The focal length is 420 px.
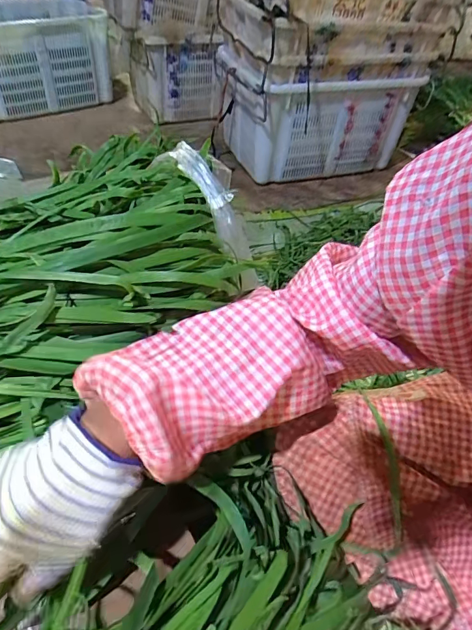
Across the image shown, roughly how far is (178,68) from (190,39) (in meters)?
0.179

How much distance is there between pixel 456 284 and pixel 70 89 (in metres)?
2.282

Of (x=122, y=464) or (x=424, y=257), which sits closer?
(x=424, y=257)

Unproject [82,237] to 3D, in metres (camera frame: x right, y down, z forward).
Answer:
(-0.134, -0.068, 0.366)

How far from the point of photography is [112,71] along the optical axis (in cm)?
233.7

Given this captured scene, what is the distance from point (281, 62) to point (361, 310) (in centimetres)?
139.2

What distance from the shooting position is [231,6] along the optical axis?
1839mm

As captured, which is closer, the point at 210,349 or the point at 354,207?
the point at 210,349

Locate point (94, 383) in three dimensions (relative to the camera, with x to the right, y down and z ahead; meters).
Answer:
(-0.096, 0.047, 0.286)

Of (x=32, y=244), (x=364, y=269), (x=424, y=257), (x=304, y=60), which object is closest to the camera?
(x=424, y=257)

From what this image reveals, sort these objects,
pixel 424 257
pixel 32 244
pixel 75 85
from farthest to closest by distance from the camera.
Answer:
1. pixel 75 85
2. pixel 32 244
3. pixel 424 257

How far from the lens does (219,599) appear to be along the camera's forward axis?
0.308 meters

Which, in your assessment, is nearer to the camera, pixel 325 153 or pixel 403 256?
pixel 403 256

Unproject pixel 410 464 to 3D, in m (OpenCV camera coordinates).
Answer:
(0.178, 0.153, 0.428)

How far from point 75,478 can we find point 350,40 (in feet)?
5.414

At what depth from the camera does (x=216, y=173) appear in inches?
18.27

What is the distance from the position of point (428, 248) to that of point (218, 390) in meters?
0.169

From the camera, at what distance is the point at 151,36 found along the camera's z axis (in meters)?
1.925

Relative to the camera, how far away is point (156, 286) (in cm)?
35.6

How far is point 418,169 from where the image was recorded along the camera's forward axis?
251 mm

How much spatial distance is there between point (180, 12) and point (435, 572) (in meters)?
2.357

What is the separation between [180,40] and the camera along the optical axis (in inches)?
79.68

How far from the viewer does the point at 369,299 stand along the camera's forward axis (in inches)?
11.83
